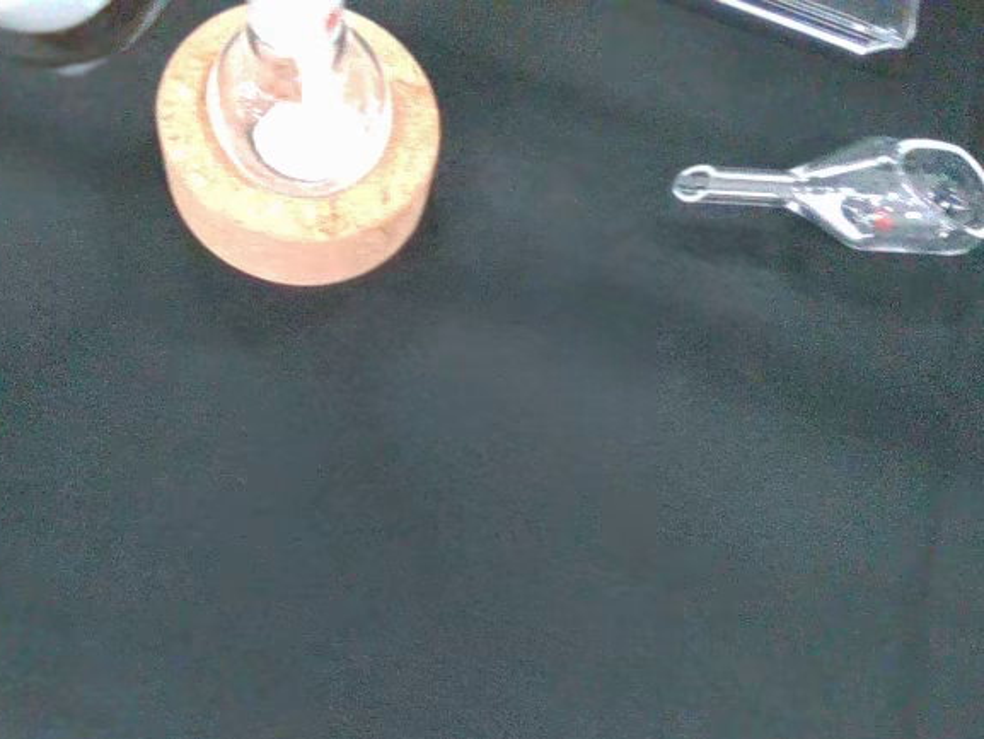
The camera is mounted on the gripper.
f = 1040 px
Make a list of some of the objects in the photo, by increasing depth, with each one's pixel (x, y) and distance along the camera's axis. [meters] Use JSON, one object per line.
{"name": "clear glass flask", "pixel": [299, 103], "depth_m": 0.279}
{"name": "round cork stand", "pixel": [261, 232], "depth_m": 0.285}
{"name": "clear glass funnel", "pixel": [894, 195], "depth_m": 0.329}

